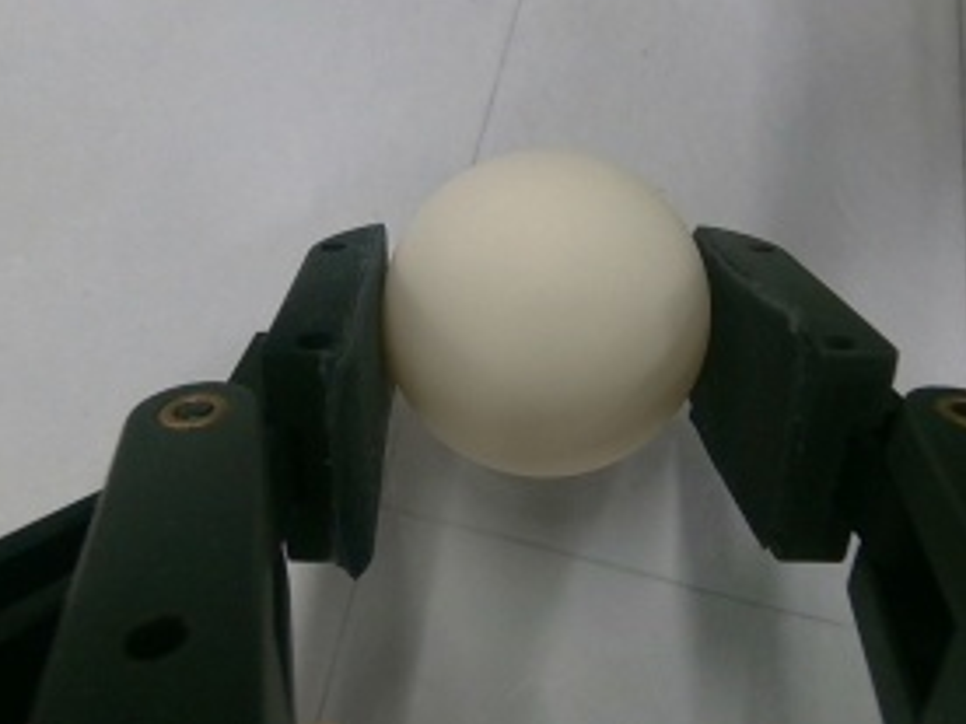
the cream ball how wide
Report lengths in cm. No need to be exact. Don't use digits.
Answer: three centimetres
What's the range from the camera to the cream ball? Report lengths in cm. No need to be exact. Don't use digits.
Answer: seven centimetres
